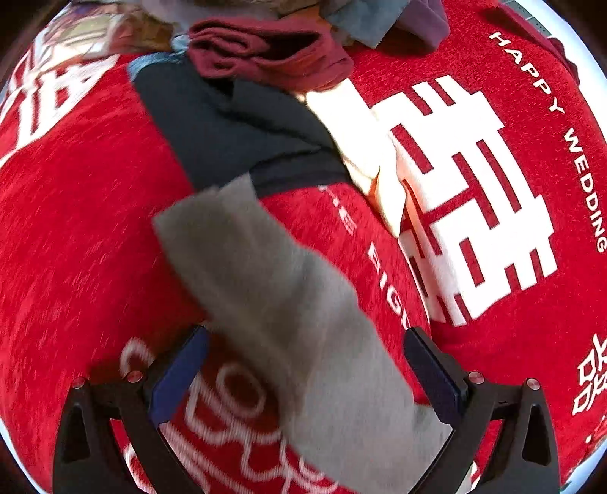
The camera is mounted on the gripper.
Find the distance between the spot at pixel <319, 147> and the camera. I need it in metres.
0.200
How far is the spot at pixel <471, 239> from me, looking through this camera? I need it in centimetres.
28.2
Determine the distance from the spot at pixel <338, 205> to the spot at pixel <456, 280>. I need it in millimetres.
228
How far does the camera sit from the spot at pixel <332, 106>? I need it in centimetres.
21.6
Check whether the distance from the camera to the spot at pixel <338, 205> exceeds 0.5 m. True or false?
false
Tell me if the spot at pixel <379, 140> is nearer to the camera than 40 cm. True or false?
true
